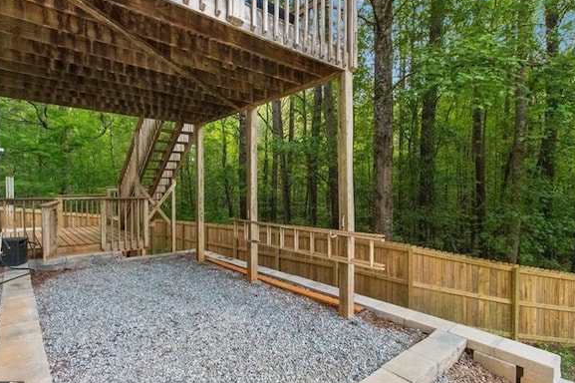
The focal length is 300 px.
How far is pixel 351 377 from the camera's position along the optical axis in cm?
250

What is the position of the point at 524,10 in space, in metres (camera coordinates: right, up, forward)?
(4.61, 3.52, 5.96)

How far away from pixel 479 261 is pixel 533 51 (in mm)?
4018

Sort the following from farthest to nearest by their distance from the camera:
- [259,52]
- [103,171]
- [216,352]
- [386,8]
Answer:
[103,171], [386,8], [259,52], [216,352]

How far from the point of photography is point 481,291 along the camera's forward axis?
4.80 metres

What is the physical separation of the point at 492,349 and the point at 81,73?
18.6ft

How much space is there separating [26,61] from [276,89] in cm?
308

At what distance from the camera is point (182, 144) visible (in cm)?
690

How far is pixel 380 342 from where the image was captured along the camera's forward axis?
10.2 feet

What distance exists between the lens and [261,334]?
3159 millimetres

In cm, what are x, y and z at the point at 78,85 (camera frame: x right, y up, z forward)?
(-303, 153, 429)

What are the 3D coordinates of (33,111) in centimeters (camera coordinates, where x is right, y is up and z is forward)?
(-1146, 361, 1335)

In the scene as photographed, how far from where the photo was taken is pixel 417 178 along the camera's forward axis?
898cm

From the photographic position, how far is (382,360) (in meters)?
2.80

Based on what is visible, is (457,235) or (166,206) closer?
(457,235)

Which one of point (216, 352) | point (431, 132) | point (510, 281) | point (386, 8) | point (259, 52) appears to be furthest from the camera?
point (431, 132)

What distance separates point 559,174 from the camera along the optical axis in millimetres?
8280

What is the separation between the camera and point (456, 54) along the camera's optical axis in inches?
201

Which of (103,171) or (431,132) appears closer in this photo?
(431,132)

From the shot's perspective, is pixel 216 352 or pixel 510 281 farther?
pixel 510 281

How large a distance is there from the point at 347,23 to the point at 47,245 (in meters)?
5.96

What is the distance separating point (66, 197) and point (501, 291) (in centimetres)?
914

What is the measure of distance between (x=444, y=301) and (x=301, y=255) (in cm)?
266
